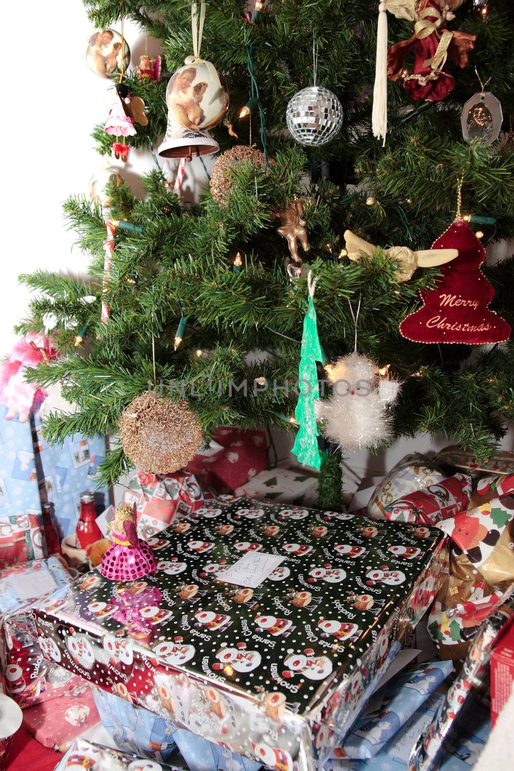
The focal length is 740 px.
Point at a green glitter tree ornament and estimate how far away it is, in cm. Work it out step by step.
Pixel: (308, 388)
Edges: (307, 465), (309, 271)
Apparent size = sqrt((309 - 307)**2 + (465 - 271)**2) = 194 px
True size ~ 17.2 cm
Distance = focal length * true size / apparent size = 740 * 17.2 / 194 = 65.6 cm
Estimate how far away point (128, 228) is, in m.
0.746
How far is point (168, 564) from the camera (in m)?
0.709
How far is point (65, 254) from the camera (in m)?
0.918
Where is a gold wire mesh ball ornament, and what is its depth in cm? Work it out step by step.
Pixel: (159, 433)
Edges: (122, 412), (195, 454)
Apparent size = sqrt((195 - 122)**2 + (454 - 412)**2) = 84 px
True size ~ 8.1 cm
Distance = focal length * true size / apparent size = 740 * 8.1 / 84 = 71.4 cm
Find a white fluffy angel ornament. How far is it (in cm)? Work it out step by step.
Pixel: (358, 404)
Edges: (354, 451), (362, 354)
Apparent size = sqrt((362 - 354)**2 + (451 - 354)**2) = 97 px
True size ~ 9.0 cm
Distance = focal length * true size / apparent size = 740 * 9.0 / 97 = 68.7 cm
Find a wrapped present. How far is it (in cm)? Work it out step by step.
Pixel: (394, 709)
Edges: (348, 755), (441, 661)
Apparent size = sqrt((441 - 348)**2 + (755 - 661)**2) = 132 px
True size ~ 11.6 cm
Distance = focal length * true size / apparent size = 740 * 11.6 / 132 = 65.0 cm
